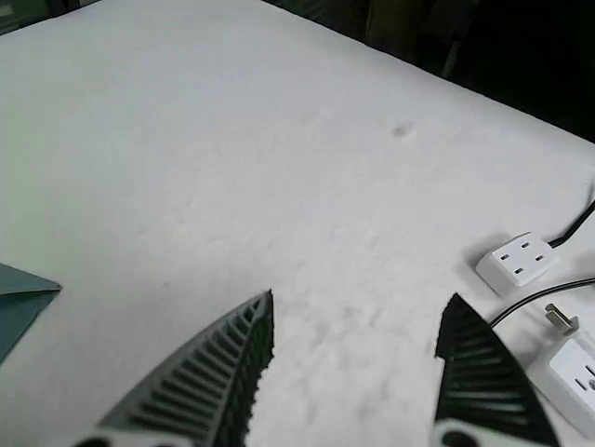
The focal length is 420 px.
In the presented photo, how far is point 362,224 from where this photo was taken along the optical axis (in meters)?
0.298

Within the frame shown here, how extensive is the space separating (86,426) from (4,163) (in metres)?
0.196

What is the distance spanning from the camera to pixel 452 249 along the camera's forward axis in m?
0.295

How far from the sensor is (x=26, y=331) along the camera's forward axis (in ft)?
0.732

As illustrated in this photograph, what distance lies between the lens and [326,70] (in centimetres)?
42.0

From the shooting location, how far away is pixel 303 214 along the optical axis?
0.297 meters

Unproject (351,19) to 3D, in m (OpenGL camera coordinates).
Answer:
(0.120, 0.463, -0.953)

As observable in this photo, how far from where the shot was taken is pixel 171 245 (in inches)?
10.52

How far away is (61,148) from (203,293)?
0.162 meters

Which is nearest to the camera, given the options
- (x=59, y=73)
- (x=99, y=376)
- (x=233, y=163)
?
(x=99, y=376)

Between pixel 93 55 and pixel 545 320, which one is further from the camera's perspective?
pixel 93 55

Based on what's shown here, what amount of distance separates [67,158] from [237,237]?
0.455 feet

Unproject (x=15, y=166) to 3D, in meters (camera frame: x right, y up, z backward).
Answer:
(-0.196, 0.040, -0.291)

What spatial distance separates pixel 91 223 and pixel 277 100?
0.634 feet

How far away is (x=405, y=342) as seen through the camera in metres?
0.246

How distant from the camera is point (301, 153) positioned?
0.338 metres

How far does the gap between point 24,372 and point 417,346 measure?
20.9 centimetres

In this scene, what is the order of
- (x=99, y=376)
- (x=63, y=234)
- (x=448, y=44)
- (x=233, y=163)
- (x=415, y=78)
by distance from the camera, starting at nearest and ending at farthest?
(x=99, y=376) < (x=63, y=234) < (x=233, y=163) < (x=415, y=78) < (x=448, y=44)

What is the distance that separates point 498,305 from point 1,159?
13.79 inches

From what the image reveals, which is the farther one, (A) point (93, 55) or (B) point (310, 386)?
(A) point (93, 55)

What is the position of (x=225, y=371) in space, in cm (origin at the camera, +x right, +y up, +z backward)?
(-1.6, -3.2, -9.1)

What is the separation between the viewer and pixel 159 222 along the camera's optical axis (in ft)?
0.910
